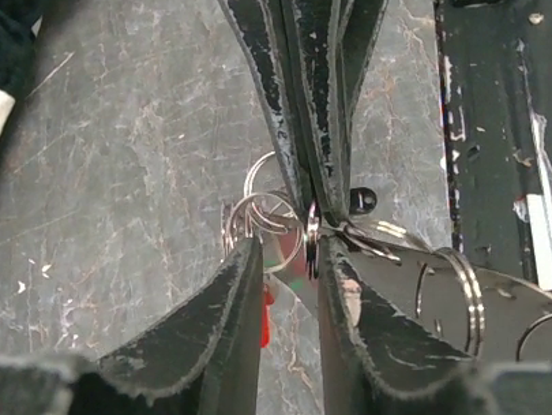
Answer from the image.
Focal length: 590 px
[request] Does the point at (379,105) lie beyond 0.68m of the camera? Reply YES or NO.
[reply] NO.
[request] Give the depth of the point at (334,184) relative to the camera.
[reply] 13.5cm.
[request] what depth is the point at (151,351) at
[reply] 8.4cm.
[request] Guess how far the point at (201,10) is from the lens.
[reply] 58.7cm.
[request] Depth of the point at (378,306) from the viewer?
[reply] 10.2cm.
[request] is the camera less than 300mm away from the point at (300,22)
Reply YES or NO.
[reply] YES.
